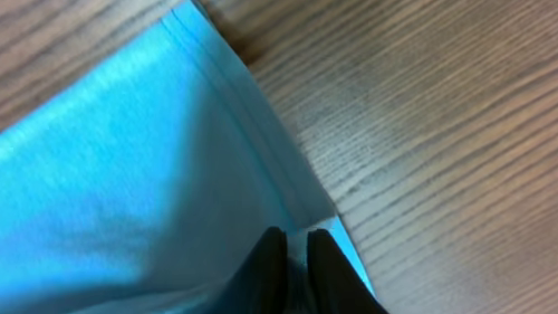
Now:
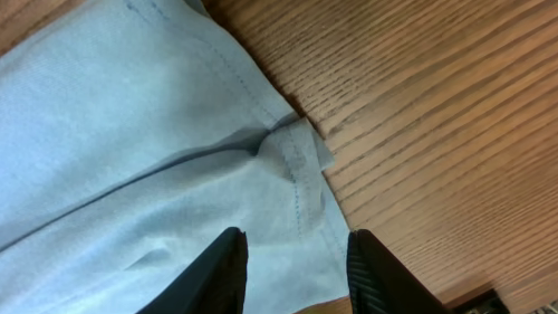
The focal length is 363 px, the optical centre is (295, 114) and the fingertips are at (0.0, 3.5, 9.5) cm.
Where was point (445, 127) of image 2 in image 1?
[453, 187]
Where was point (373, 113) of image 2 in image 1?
[387, 175]
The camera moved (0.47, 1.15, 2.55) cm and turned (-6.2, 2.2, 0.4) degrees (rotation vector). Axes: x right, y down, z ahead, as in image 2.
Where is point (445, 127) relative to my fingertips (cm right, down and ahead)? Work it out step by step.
In image 1: (453, 187)
Lens distortion: small
With the camera's turn undone = (453, 187) rotated by (6.2, -2.2, -0.4) degrees = (435, 145)
Disparity in y = 145 - 127 = 18 px
Pixels from centre = 145 - 114 = 31 px
Depth = (focal length × move down - pixels from centre × move ahead) / disparity = (363 × 1.15 - 31 × 2.55) / 18 = (417.45 - 79.05) / 18 = 338.4 / 18 = 18.8 cm
Right of the camera = (x - centre x) × depth / focal length = (445 - 295) × 18.8 / 363 = 7.8 cm
Down from the camera = (y - centre y) × depth / focal length = (127 - 114) × 18.8 / 363 = 0.7 cm
Offset = (right, down, depth) - fingertips = (7.8, 0.7, 18.8) - (0.0, 3.5, 9.5) = (7.8, -2.8, 9.3) cm
Would the fingertips close on that exact spot? no
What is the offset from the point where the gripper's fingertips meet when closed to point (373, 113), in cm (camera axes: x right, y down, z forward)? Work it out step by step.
In image 1: (387, 175)
Lens distortion: small
With the camera's turn undone = (387, 175) rotated by (6.2, -2.2, -0.4) degrees = (372, 134)
Disparity in y = 134 - 113 = 21 px
Pixels from centre = 134 - 114 = 20 px
Depth = (focal length × move down - pixels from centre × move ahead) / disparity = (363 × 1.15 - 20 × 2.55) / 21 = (417.45 - 51) / 21 = 366.45 / 21 = 17.4 cm
Right of the camera = (x - centre x) × depth / focal length = (373 - 295) × 17.4 / 363 = 3.7 cm
Down from the camera = (y - centre y) × depth / focal length = (113 - 114) × 17.4 / 363 = 0.0 cm
Offset = (right, down, depth) - fingertips = (3.7, 0.0, 17.4) - (0.0, 3.5, 9.5) = (3.7, -3.5, 7.9) cm
Would the fingertips close on that exact spot? no
